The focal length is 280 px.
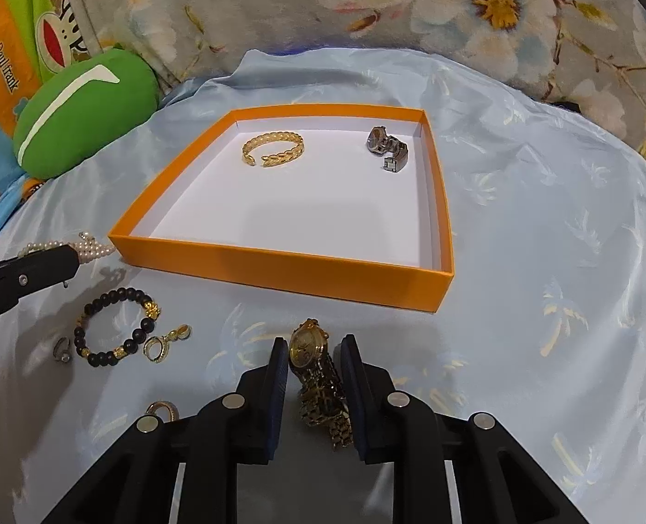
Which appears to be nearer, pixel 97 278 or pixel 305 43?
pixel 97 278

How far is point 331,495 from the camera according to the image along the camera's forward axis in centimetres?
8.4

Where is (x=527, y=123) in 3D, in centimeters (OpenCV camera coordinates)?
(23.7, -16.4, 23.7)

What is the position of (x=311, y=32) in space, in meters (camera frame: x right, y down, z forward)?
(-0.015, -0.361, 0.338)

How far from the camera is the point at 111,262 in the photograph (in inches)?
6.97

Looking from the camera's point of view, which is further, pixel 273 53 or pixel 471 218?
pixel 273 53

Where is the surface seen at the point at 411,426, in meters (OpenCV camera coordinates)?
(0.023, 0.042, 0.062)

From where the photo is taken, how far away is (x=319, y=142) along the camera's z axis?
25.8cm

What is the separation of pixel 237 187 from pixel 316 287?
0.129 meters

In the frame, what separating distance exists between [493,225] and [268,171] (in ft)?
0.596

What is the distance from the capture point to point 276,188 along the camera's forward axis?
0.214 meters

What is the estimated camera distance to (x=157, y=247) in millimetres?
145

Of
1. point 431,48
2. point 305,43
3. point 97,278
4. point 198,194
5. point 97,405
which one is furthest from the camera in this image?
point 305,43

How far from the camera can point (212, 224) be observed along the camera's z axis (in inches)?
7.59

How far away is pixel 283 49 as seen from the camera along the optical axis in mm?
374

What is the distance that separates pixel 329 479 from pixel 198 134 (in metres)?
0.367

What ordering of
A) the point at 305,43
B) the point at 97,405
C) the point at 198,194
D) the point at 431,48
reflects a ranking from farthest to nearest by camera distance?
the point at 305,43 > the point at 431,48 > the point at 198,194 > the point at 97,405

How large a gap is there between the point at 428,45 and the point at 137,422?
0.486 metres

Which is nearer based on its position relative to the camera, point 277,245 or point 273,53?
point 277,245

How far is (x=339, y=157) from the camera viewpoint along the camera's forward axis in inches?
9.36

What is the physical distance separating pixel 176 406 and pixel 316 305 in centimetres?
8.7

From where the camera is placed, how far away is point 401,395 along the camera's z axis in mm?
75

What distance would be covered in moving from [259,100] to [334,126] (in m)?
0.148
